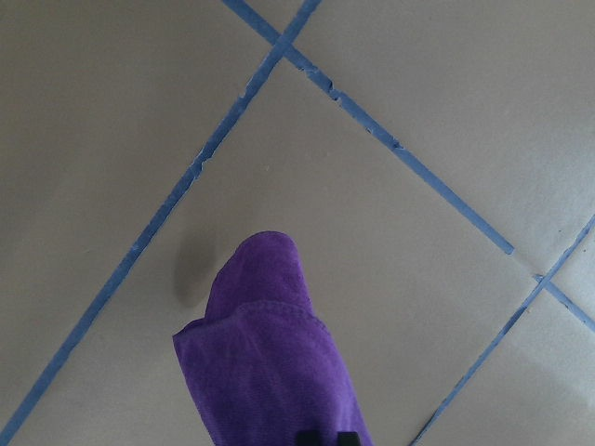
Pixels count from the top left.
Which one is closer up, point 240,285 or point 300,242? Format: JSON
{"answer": "point 240,285"}
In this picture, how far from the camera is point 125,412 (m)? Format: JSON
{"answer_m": 0.373}
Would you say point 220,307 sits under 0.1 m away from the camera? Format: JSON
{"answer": false}
